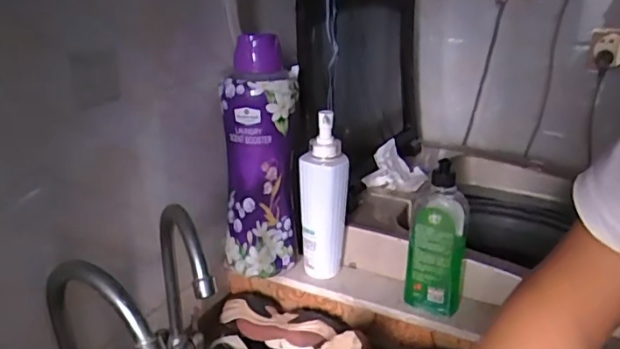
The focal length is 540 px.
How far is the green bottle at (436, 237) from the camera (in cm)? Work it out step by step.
Edge pixels: (446, 158), (431, 313)
True size ≈ 20.7 cm
Apparent size = √((446 - 431)² + (313 - 158)²) = 156 px
Distance = focal length × true size / apparent size = 540 × 20.7 / 156 = 71.7 cm
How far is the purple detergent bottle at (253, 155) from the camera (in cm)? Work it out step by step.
Edge pixels: (258, 33), (258, 275)
True size ≈ 35.3 cm
Apparent size = 275 - 33 = 242 px
Distance = focal length × true size / apparent size = 540 × 35.3 / 242 = 78.8 cm
